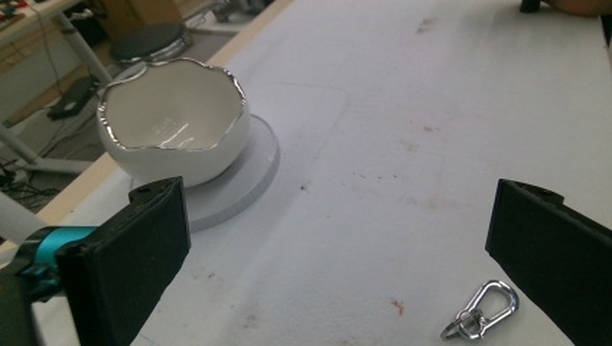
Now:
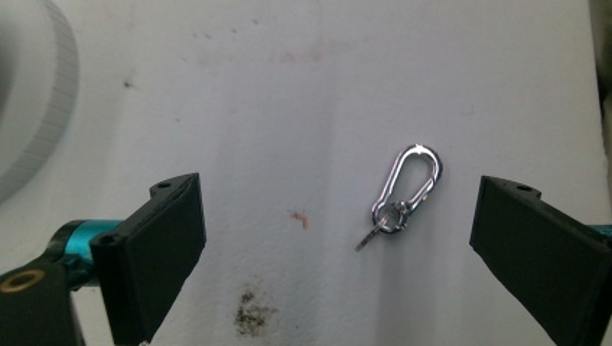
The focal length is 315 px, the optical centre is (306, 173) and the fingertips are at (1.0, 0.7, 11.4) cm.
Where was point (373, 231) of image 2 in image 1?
[455, 333]
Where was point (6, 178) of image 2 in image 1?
[214, 216]
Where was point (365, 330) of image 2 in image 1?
out of view
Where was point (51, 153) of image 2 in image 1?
[241, 211]
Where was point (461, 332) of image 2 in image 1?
out of view
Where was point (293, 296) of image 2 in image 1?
out of view
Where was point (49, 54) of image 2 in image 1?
[268, 159]
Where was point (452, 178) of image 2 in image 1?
[527, 314]
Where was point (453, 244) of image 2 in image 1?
out of view
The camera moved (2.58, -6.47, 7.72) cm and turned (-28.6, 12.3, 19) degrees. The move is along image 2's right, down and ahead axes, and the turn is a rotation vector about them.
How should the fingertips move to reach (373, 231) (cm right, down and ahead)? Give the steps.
Match in image 1: (455, 333)
Lens distortion: small
With the camera's turn undone = (455, 333) rotated by (28.6, -12.3, -19) degrees = (384, 124)
Shift in y = 124 - 231 = -107 px
Pixels from centre = 124 - 173 = -49 px
Depth = (focal length · move down - pixels from centre · move ahead) / shift = (315 · (-6.47) - (-49) · 7.72) / (-107) = (-2038.05 - (-378.28)) / (-107) = -1659.77 / (-107) = 15.5 cm
Right of the camera = (x - centre x) · depth / focal length = (373 - 306) · 15.5 / 315 = 3.3 cm
Down from the camera = (y - centre y) · depth / focal length = (231 - 173) · 15.5 / 315 = 2.9 cm
From the fingertips = (right, down, depth) - fingertips = (3.3, 2.9, 15.5) - (1.0, 0.7, 11.4) = (2.3, 2.2, 4.1) cm
If I closed now, would that point be between the fingertips? no
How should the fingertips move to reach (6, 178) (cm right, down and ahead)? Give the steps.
Match in image 1: (214, 216)
Lens distortion: small
With the camera's turn undone = (214, 216) rotated by (28.6, -12.3, -19) degrees = (124, 98)
Shift in x = 124 - 6 = 118 px
Pixels from centre = 124 - 306 = -182 px
Depth = (focal length · move right - pixels from centre · move ahead) / shift = (315 · 2.58 - (-182) · 7.72) / 118 = (812.7 - (-1405.04)) / 118 = 2217.74 / 118 = 18.8 cm
Right of the camera ≈ -18.1 cm
Down from the camera ≈ 0.3 cm
From the fingertips = (right, down, depth) - fingertips = (-18.1, 0.3, 18.8) - (1.0, 0.7, 11.4) = (-19.1, -0.4, 7.4) cm
If I closed now, would that point be between the fingertips? no
